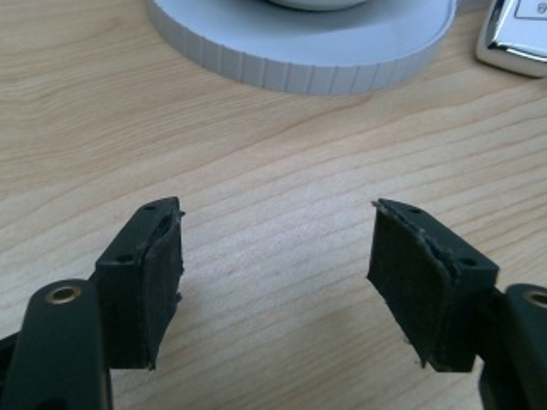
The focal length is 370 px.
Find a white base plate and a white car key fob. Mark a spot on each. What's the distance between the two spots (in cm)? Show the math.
White base plate: pixel (352, 50), depth ≈ 16.8 cm
White car key fob: pixel (532, 28), depth ≈ 17.7 cm
Offset across the image ≈ 9.0 cm
Depth offset = 17.7 − 16.8 = 0.9 cm
Distance = √(offset across the image² + depth offset²) = √(9.0² + 0.9²) = 9.0 cm
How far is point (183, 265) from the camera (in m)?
0.118
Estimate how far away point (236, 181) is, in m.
0.140
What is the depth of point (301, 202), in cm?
13.7
